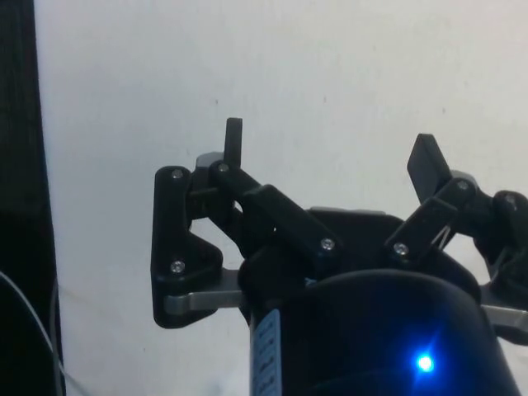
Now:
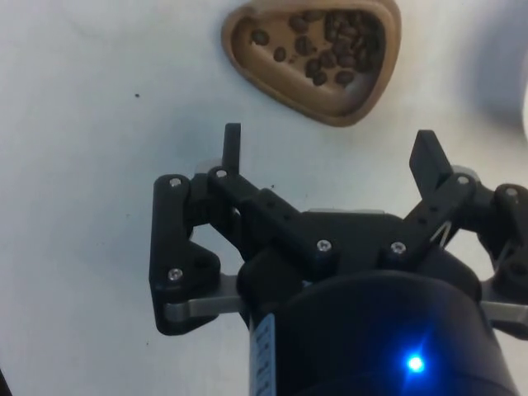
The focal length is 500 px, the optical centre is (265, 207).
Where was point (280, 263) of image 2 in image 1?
moved
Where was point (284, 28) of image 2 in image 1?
out of view
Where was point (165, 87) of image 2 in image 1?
out of view
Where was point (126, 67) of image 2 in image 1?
out of view
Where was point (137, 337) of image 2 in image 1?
[180, 141]
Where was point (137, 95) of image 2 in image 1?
out of view
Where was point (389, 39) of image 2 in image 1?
out of view
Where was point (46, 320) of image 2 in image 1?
[106, 119]
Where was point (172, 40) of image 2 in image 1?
out of view
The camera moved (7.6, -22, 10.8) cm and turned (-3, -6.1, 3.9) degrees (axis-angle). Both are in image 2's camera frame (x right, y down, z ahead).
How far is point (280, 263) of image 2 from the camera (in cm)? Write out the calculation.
Same point in image 1: it moved, so can't triangulate
Estimated depth ≈ 14.3 cm
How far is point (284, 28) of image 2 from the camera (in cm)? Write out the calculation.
Same point in image 1: out of view, so can't triangulate
Estimated depth ≈ 28.5 cm
